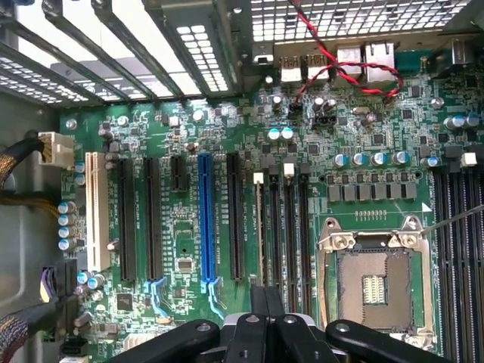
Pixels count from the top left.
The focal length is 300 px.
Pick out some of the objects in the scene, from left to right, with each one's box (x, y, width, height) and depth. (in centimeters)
- cylindrical capacitor: [57, 201, 19, 13]; 22.0 cm
- cylindrical capacitor: [58, 238, 18, 14]; 21.9 cm
- cylindrical capacitor: [58, 226, 18, 12]; 21.9 cm
- cylindrical capacitor: [73, 312, 20, 15]; 22.1 cm
- cylindrical capacitor: [77, 271, 17, 13]; 21.9 cm
- white PCI slot: [85, 152, 25, 119]; 21.2 cm
- cylindrical capacitor: [87, 274, 17, 16]; 21.7 cm
- black PCIe slot: [118, 159, 19, 122]; 22.0 cm
- black PCIe slot: [144, 158, 19, 123]; 21.6 cm
- blue PCIe slot: [197, 153, 19, 131]; 21.3 cm
- black RAM slot: [226, 153, 18, 128]; 21.1 cm
- black PCIe slot: [284, 178, 14, 134]; 21.2 cm
- black PCIe slot: [299, 174, 13, 142]; 20.4 cm
- cylindrical capacitor: [312, 97, 12, 16]; 20.3 cm
- cylindrical capacitor: [334, 154, 14, 14]; 20.5 cm
- cylindrical capacitor: [371, 152, 15, 14]; 20.2 cm
- cylindrical capacitor: [392, 151, 18, 14]; 20.1 cm
- cylindrical capacitor: [420, 157, 19, 11]; 19.9 cm
- cylindrical capacitor: [444, 116, 21, 14]; 19.8 cm

